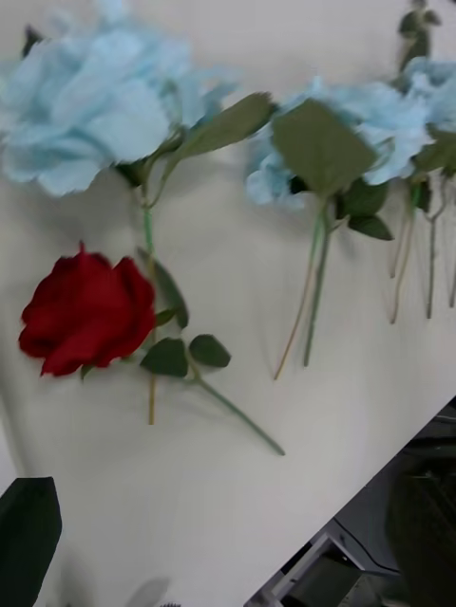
[request] Depth to point [244, 252], please.
[reply] The image puts point [244, 252] at a depth of 37.0 centimeters.
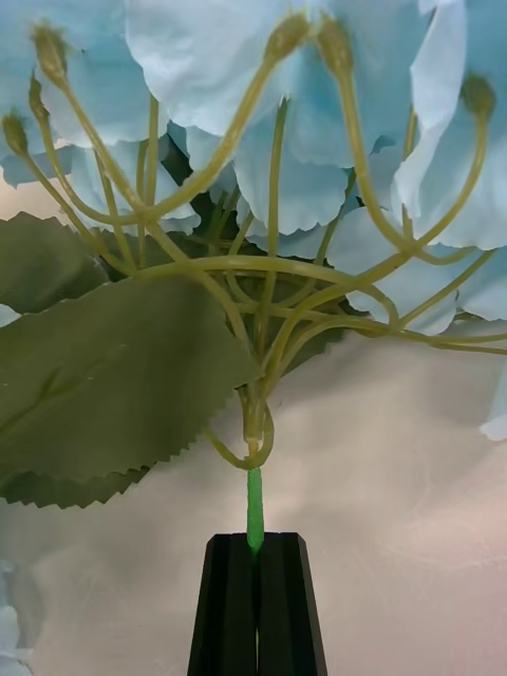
[request] Depth to point [447, 645], please.
[reply] The image puts point [447, 645] at a depth of 11.7 centimeters.
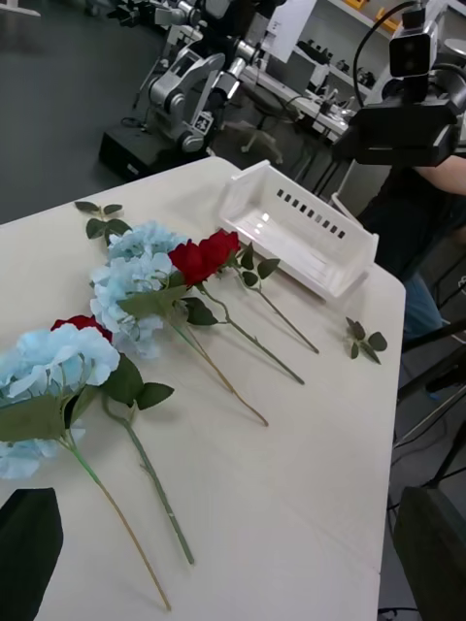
[request] Depth to point [296, 169], please.
[reply] The image puts point [296, 169] at a depth of 387.1 centimeters.
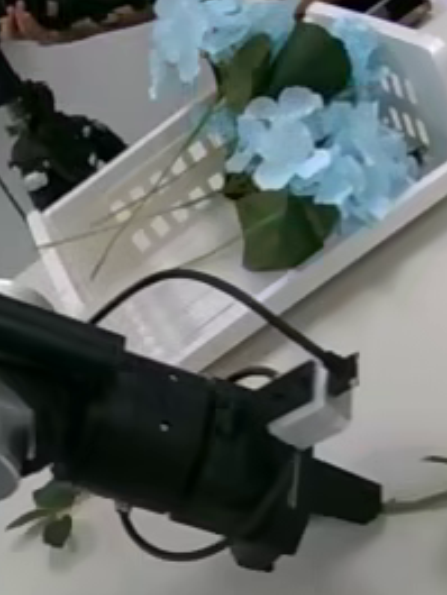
[request] Depth to point [149, 447], please.
[reply] The image puts point [149, 447] at a depth of 48.2 centimeters.
